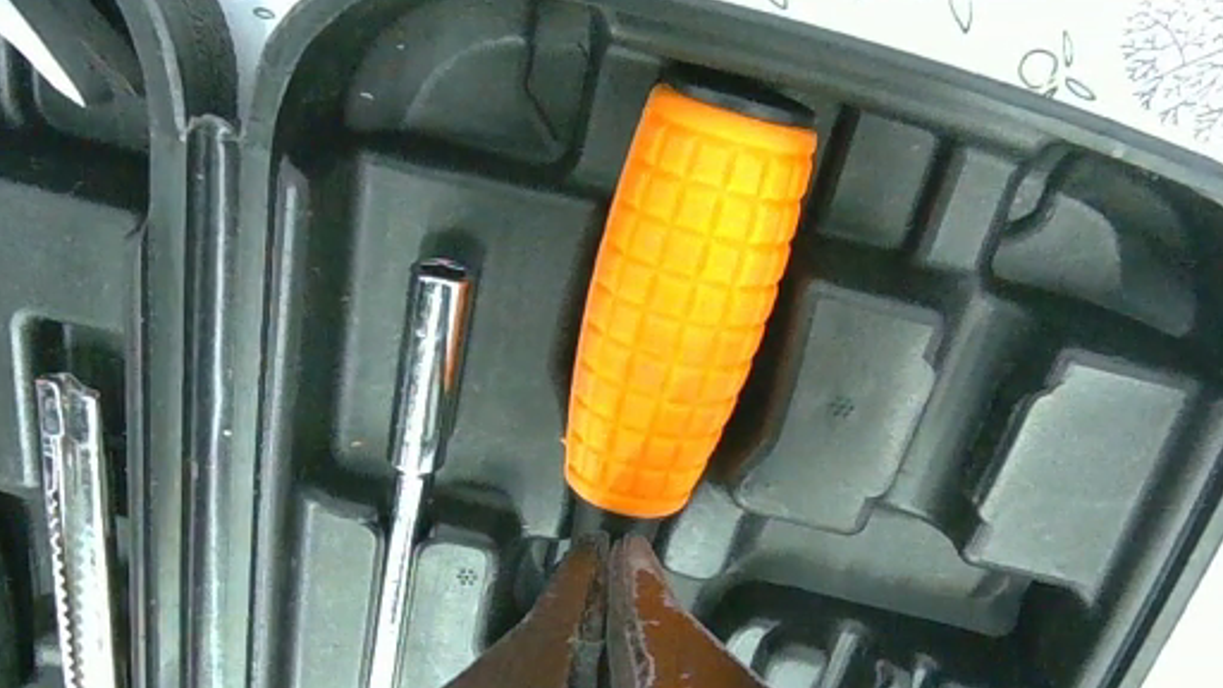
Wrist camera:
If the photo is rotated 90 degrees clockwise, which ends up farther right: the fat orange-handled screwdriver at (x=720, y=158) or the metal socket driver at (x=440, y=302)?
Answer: the fat orange-handled screwdriver
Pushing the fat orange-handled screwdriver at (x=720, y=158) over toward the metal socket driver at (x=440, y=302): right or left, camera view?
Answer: left
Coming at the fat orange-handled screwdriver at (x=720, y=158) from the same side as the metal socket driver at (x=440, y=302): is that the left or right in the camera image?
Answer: left
